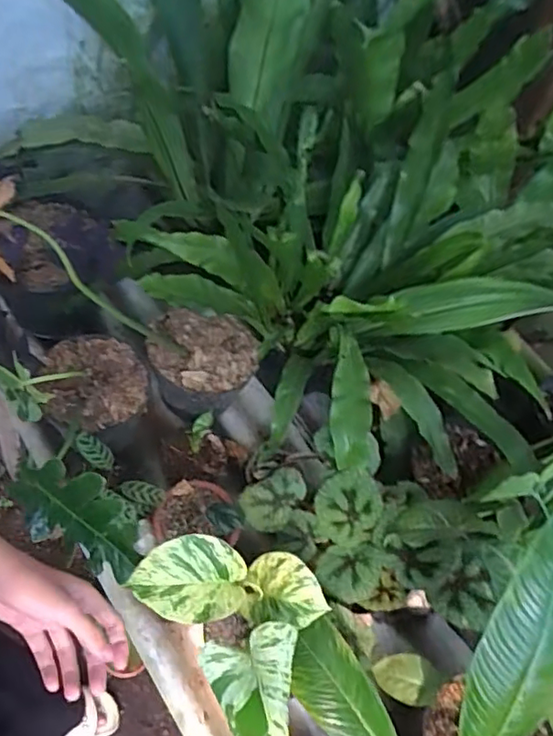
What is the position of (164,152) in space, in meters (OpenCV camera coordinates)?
(-0.178, -0.314, 0.943)

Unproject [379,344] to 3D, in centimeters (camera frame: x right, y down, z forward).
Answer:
(12.9, -2.1, 83.2)

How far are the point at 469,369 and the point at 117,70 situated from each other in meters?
0.69

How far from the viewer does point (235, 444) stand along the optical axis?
96.7 cm

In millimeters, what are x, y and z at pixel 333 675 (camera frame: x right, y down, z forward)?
(54, 300, 545)

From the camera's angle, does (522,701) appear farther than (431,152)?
No

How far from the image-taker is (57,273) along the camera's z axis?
880 millimetres

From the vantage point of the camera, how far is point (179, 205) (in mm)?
730

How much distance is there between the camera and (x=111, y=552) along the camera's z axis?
1.945 feet

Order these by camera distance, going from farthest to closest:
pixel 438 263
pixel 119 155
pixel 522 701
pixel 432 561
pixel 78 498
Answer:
pixel 119 155 → pixel 438 263 → pixel 432 561 → pixel 78 498 → pixel 522 701

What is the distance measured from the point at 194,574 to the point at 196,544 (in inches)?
1.29

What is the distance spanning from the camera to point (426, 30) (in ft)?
4.03

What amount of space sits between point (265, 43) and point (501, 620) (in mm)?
754

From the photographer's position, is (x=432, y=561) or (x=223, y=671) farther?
(x=432, y=561)

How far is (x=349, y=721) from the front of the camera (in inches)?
20.69

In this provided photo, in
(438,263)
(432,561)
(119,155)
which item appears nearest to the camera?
(432,561)

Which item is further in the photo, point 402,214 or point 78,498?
point 402,214

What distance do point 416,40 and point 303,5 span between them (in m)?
0.43

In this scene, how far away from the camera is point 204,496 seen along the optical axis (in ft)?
2.54

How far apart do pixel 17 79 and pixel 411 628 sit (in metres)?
0.99

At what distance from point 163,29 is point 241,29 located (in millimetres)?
188

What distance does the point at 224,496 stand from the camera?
2.543ft

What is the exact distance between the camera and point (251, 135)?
87.9 centimetres
